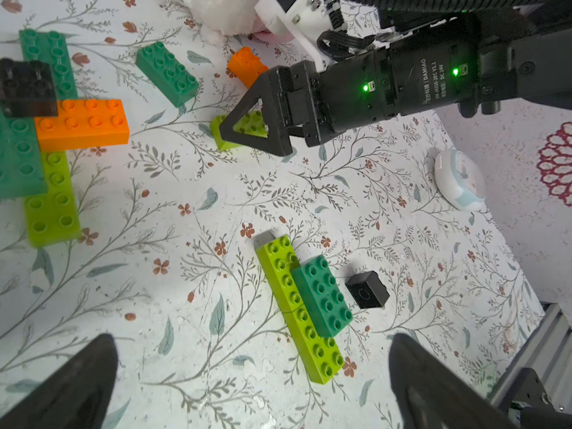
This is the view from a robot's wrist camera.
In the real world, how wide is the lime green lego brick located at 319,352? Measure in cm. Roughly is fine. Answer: Best guess: 3 cm.
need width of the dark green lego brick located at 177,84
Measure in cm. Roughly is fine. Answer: Approximately 4 cm.
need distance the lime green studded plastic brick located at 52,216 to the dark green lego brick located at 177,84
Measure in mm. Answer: 165 mm or so.
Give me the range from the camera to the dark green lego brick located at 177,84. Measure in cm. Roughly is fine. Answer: 29 cm, roughly.
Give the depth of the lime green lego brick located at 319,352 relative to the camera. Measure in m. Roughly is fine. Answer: It's about 0.26 m away.
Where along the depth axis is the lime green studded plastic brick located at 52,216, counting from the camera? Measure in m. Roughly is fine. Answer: Depth: 0.21 m.
